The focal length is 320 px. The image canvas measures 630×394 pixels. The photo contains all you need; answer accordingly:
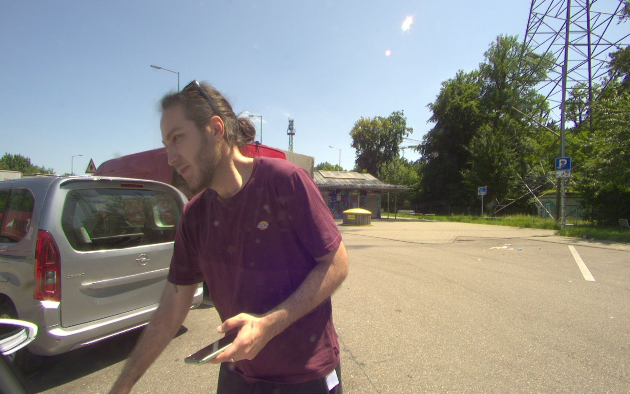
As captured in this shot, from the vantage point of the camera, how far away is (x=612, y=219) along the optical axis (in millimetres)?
24878

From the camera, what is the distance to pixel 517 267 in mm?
7798

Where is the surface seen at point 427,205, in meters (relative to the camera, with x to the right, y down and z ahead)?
(20.09, 0.34, 57.58)

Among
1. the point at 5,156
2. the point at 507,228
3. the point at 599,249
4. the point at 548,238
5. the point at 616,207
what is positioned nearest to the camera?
the point at 599,249

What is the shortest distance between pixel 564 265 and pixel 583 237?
8.44m

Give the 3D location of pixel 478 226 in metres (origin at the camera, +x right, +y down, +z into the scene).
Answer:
(11.31, 1.54, 22.28)

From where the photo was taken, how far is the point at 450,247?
1171 cm

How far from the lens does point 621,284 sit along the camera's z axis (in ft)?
20.3

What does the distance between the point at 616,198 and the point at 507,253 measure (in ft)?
73.5

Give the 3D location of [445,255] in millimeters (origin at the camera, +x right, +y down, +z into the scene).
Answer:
(3896, 1525, 9645)

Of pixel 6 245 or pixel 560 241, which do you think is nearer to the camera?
pixel 6 245

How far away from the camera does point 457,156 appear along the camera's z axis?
5043cm

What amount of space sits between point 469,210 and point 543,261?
4360 cm

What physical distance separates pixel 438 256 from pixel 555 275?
3056mm

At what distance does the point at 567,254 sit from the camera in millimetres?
10025

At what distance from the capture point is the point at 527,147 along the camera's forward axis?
157 ft

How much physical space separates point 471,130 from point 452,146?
430cm

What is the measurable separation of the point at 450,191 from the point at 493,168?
66.8 ft

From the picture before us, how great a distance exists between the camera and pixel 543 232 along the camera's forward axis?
684 inches

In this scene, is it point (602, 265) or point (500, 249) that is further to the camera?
point (500, 249)

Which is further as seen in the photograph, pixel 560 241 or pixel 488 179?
pixel 488 179

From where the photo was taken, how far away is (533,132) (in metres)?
52.9

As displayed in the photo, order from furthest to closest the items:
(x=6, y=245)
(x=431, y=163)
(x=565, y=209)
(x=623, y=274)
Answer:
(x=431, y=163)
(x=565, y=209)
(x=623, y=274)
(x=6, y=245)
